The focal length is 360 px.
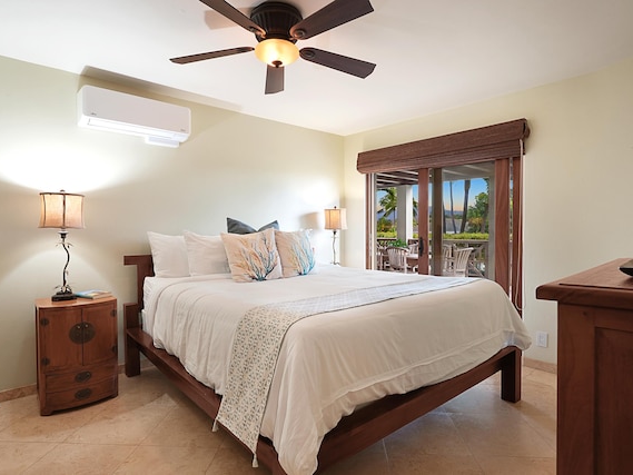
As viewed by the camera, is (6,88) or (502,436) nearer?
(502,436)

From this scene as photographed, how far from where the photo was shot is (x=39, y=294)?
2715 millimetres

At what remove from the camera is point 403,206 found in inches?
176

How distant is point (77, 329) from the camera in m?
2.44

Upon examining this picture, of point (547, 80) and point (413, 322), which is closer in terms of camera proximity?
point (413, 322)

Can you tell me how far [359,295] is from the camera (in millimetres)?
2095

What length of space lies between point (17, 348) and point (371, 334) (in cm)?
265

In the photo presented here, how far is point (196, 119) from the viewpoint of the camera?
3.51m

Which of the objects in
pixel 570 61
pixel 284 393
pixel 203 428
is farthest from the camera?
pixel 570 61

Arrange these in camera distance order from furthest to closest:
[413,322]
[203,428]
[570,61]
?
[570,61]
[203,428]
[413,322]

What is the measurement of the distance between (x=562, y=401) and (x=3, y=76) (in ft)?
11.8

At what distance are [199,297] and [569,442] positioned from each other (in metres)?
1.86

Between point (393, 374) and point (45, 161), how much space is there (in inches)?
113

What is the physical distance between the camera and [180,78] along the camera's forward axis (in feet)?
9.67

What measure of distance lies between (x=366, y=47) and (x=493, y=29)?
78 cm

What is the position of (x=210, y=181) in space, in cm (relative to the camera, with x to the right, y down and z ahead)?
(-106, -56, 363)

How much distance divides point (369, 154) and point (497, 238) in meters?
1.80

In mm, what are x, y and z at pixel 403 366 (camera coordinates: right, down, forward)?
(420, 626, 1774)

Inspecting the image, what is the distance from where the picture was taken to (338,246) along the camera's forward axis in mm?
4910

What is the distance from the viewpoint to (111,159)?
3.03 metres

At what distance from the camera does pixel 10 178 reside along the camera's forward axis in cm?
259

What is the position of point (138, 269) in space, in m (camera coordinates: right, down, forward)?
(-1.52, 0.27, 3.09)

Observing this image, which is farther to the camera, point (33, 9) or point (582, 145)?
point (582, 145)
